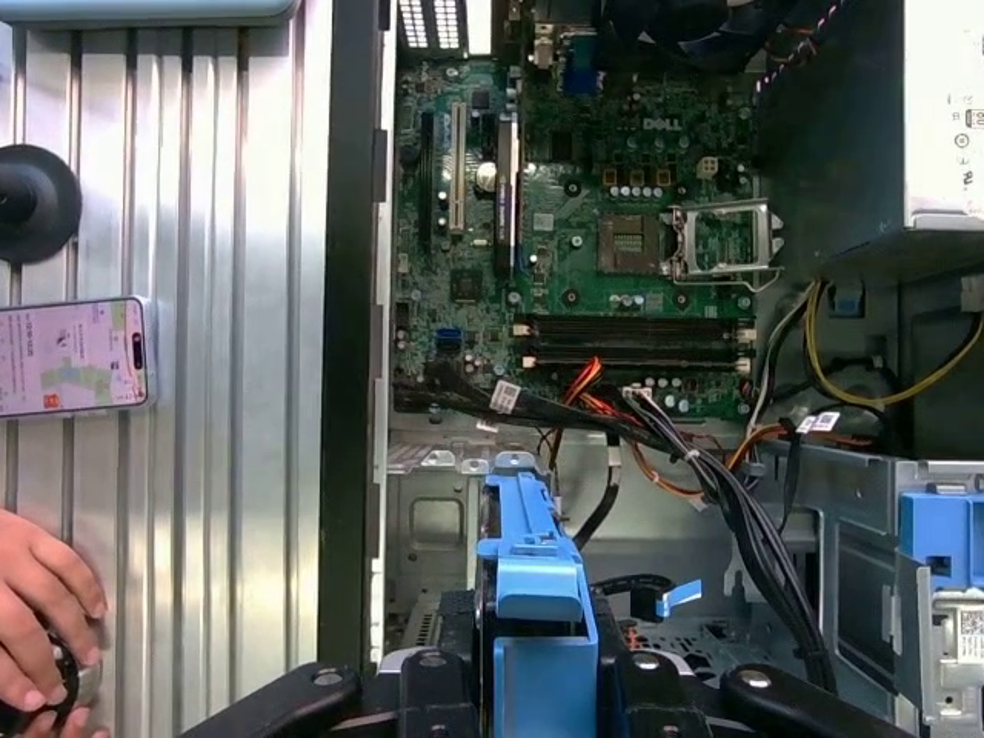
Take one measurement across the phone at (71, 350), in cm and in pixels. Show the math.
Physical span ≈ 7.6 cm
Edges: (68, 302), (76, 411)
Apparent span = √((76 - 68)² + (411 - 302)²) = 109 px
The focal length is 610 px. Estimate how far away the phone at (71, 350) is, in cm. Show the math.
Distance from the camera = focal length × physical span / apparent span = 610 × 7.6 / 109 = 42.5 cm
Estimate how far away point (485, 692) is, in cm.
12.5
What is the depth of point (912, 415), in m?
0.405
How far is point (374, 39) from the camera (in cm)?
25.7
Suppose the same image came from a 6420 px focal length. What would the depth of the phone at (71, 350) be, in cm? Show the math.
Distance from the camera = focal length × physical span / apparent span = 6420 × 7.6 / 109 = 447.6 cm
